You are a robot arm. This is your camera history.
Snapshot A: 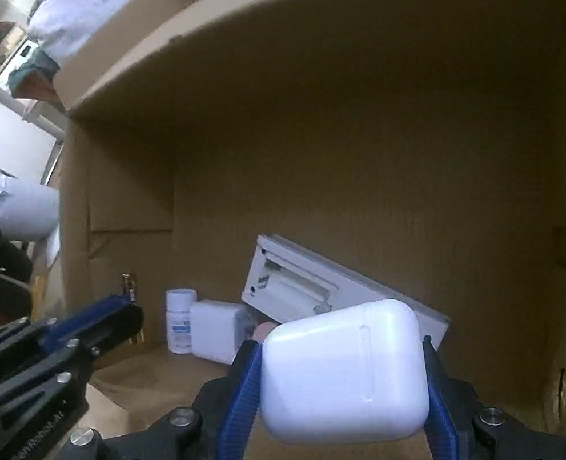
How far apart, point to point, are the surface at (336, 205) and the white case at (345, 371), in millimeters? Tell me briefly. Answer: Best guess: 124 mm.
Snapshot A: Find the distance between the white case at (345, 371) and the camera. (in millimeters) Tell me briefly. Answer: 94 mm or so.
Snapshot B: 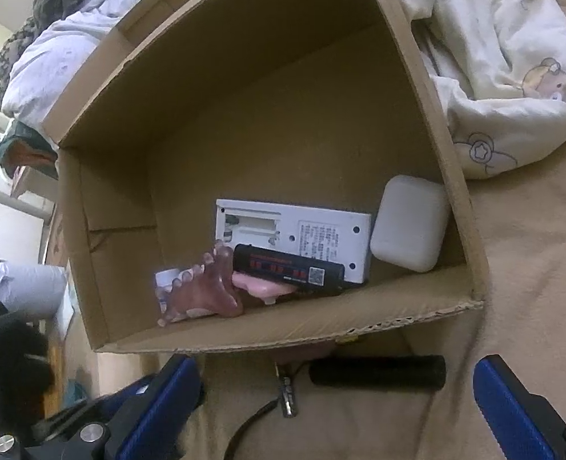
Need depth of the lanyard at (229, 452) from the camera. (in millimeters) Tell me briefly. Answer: About 228 mm.
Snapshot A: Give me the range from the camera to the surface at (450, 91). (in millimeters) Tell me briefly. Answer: 165 mm or so.
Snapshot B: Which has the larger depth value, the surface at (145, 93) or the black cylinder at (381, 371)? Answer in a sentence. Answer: It's the surface at (145, 93).
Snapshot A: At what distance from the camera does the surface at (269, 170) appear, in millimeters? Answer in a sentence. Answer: It's 230 mm away.
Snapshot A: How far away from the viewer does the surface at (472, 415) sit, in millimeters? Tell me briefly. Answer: 69 mm or so.
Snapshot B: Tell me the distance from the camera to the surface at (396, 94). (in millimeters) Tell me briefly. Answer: 207 mm.
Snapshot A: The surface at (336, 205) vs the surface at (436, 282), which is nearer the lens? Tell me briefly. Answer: Looks like the surface at (436, 282).
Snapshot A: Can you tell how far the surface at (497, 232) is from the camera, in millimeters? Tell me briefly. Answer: About 153 mm.
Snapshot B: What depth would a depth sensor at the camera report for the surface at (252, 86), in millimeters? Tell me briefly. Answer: Looks like 268 mm.
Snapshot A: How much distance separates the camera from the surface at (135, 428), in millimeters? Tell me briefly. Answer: 261 mm from the camera.
